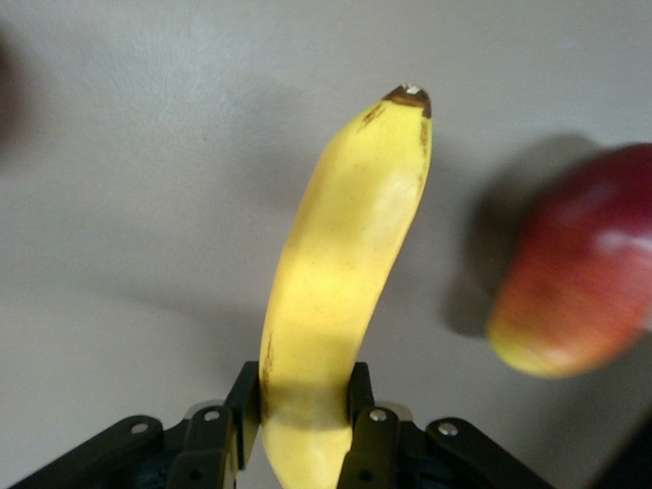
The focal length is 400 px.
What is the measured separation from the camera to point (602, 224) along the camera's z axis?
16.1 cm

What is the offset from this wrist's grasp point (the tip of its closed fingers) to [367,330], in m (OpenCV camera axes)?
(0.032, -0.015, 0.065)

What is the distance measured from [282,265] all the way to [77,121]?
0.145 m

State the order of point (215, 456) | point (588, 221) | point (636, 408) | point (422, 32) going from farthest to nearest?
point (636, 408), point (422, 32), point (588, 221), point (215, 456)

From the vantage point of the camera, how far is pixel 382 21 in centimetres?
18.4

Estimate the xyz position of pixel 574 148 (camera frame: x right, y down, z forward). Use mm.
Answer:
(126, -52, 201)

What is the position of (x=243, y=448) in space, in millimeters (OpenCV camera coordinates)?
(-27, 64, 125)

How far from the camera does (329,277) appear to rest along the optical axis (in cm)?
11.7

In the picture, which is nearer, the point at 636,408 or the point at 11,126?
the point at 11,126

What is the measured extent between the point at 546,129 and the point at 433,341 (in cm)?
12.9

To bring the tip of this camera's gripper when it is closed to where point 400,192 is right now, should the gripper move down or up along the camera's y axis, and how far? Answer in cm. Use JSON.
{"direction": "up", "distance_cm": 7.8}

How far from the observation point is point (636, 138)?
0.200m

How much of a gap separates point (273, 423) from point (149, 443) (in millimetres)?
45

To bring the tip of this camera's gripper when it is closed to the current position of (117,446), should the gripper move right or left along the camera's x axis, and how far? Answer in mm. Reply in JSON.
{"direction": "left", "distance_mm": 44}

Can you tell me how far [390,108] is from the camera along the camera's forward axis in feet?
0.361

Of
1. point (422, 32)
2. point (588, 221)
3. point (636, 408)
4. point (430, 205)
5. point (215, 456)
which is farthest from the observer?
point (636, 408)

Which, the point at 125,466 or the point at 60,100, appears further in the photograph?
the point at 60,100

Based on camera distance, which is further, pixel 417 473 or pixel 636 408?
pixel 636 408

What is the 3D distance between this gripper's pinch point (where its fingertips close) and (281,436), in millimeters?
27

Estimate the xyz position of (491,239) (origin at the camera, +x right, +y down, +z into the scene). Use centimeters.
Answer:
(8.8, -0.5, 21.4)

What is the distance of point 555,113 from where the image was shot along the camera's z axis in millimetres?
196

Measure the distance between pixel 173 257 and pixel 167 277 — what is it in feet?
0.042

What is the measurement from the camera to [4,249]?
21.3 centimetres

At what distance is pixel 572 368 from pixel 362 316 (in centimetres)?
12.7

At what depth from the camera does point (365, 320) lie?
0.125 m

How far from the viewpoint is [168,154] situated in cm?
20.0
